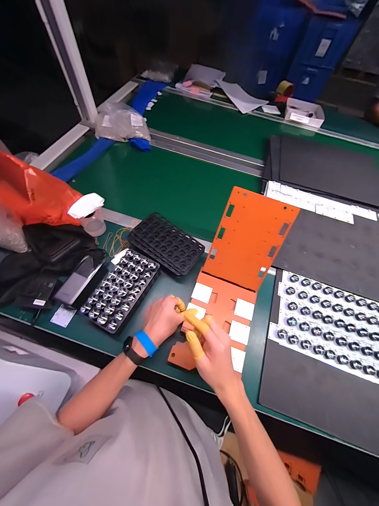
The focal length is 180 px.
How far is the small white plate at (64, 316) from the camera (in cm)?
46.8
